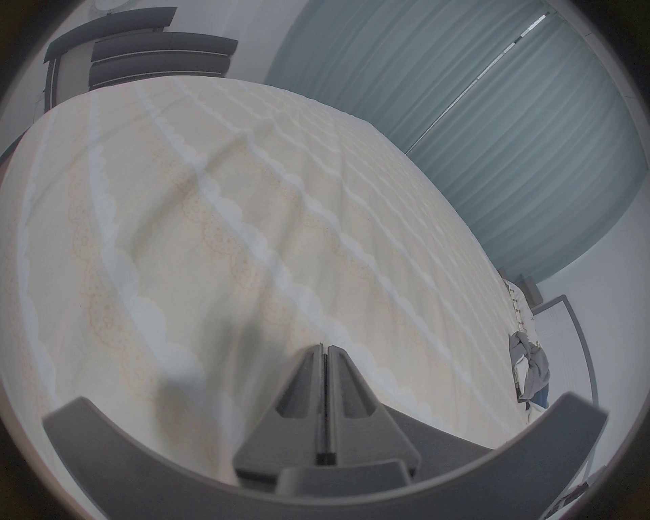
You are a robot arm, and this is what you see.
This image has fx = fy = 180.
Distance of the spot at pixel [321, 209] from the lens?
about 16.8 cm

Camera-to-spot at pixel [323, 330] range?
about 10.7 cm

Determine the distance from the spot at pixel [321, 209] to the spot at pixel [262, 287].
about 10.1 cm

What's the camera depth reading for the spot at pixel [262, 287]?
about 10.1 cm

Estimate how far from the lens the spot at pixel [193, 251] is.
about 8.8 cm

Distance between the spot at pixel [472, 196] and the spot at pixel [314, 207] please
about 154.4 cm

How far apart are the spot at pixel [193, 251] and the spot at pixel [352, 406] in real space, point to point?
about 11.0 cm

